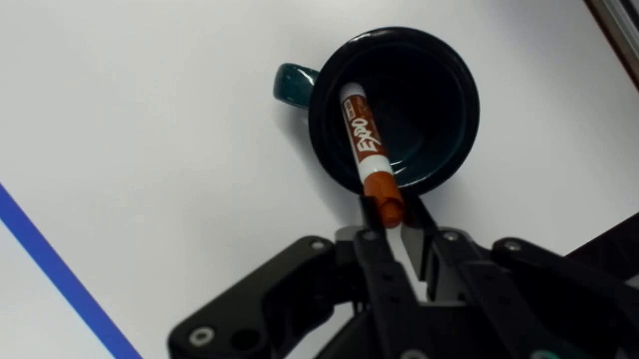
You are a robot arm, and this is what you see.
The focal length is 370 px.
Tell me whether the cup at (411, 73) needs to go down or up in the image to reach the orange-capped marker at (369, 151). -> down
if the fingers only open to 32 millimetres, is the orange-capped marker at (369, 151) too wide for them? Write 1 for yes and 0 for no. -> 0
